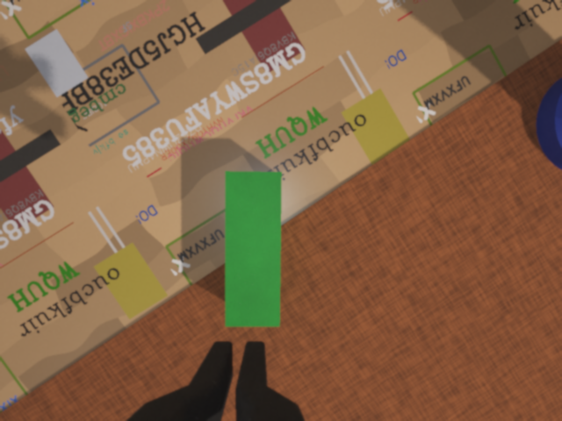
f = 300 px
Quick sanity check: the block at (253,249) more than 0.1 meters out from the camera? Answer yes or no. Yes
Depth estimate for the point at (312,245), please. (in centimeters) About 25.7 centimeters
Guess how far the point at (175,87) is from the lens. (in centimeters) About 24.7 centimeters
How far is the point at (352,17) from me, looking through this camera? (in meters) About 0.249 meters
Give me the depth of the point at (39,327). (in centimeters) About 25.6 centimeters
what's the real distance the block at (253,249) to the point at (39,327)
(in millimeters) About 200 millimeters
